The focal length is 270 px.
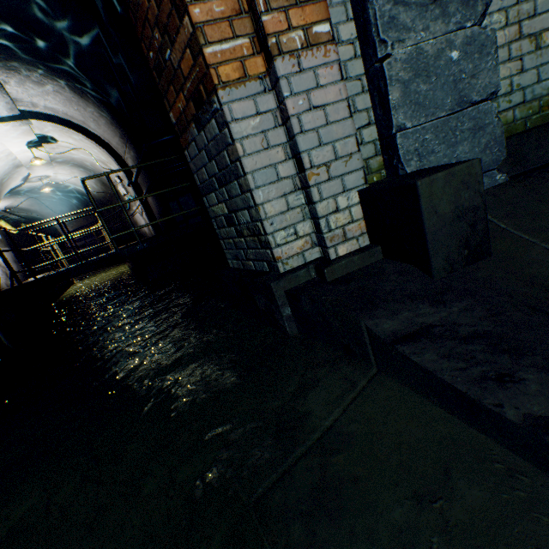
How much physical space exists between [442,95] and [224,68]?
121 cm

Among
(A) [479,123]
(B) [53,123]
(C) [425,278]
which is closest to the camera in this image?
(C) [425,278]

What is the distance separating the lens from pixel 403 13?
140 cm

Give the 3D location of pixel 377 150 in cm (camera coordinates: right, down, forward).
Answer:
(65, -78, 173)

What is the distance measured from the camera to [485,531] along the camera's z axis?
673mm

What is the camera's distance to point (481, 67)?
1523 mm

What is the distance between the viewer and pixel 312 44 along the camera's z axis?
1412mm

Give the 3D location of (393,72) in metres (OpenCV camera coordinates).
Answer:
(0.63, -1.07, 1.46)

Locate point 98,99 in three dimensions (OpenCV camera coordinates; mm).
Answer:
(-3592, -3575, 5594)

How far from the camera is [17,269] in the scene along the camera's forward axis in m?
10.2

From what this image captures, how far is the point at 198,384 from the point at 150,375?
0.84 m

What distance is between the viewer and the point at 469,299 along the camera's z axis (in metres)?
1.17

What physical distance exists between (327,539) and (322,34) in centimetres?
209

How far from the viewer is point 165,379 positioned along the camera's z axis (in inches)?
85.9

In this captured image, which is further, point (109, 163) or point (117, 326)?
point (109, 163)

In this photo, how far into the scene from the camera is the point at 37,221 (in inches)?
835

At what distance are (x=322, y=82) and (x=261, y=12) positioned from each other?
423mm

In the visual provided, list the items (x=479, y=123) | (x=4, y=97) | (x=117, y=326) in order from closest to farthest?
(x=479, y=123)
(x=117, y=326)
(x=4, y=97)

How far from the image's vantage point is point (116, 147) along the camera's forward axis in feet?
24.8

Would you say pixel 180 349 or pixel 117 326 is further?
pixel 117 326

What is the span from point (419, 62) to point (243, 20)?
0.96 meters

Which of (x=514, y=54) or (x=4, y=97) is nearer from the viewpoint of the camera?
(x=514, y=54)

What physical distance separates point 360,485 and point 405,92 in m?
1.82
